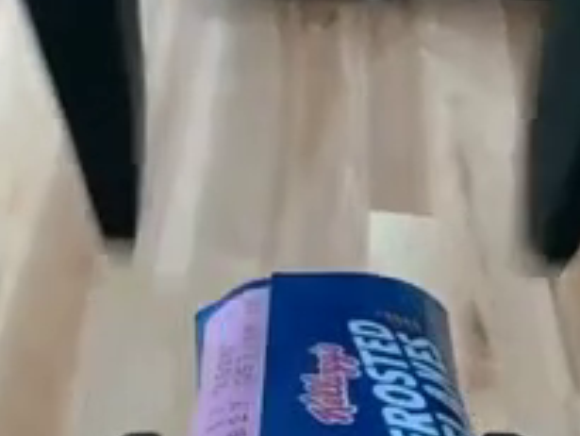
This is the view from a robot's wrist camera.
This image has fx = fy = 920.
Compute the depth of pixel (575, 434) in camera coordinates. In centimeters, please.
Roughly 40.4 centimeters from the viewpoint.
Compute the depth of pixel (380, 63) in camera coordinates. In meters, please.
Maybe 0.564 meters.
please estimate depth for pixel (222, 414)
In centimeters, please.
I'd say 10.3 centimeters.
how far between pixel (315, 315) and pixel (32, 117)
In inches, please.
It's about 16.3 inches.
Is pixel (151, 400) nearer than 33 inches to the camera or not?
Yes.
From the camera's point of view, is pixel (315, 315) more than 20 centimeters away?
No.
